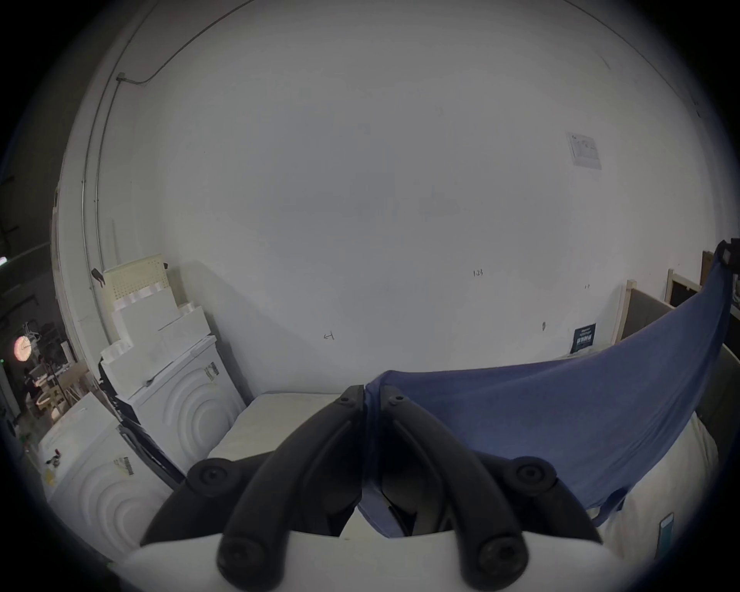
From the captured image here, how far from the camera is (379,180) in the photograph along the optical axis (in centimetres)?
72.1

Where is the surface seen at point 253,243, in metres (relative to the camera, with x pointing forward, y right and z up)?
(0.859, -0.512, 0.238)

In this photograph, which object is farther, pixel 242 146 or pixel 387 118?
pixel 242 146

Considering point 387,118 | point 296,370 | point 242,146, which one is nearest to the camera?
point 387,118

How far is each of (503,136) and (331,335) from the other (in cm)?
109.0

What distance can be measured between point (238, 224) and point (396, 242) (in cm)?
70.0

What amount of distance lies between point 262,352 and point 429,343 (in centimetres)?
82.5

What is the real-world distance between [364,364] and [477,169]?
0.926 m

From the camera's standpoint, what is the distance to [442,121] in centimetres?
61.1

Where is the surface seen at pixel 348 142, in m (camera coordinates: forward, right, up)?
(0.687, -0.079, 0.578)

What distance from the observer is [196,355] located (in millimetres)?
780

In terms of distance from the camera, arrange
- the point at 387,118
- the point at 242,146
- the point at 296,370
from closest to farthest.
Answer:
the point at 387,118, the point at 242,146, the point at 296,370

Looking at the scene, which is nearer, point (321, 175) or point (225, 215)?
point (321, 175)

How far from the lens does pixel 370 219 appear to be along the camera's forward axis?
30.31 inches

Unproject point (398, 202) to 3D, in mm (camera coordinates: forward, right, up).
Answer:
(738, 101, 338)

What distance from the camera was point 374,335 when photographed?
908 mm

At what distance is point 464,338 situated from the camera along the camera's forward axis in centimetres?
85.7

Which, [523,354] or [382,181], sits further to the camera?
[523,354]

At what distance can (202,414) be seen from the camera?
717mm

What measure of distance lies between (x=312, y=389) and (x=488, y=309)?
92.0cm

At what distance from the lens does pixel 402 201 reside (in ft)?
2.410

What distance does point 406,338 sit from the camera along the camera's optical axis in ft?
2.922

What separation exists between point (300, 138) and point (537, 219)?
0.988 m
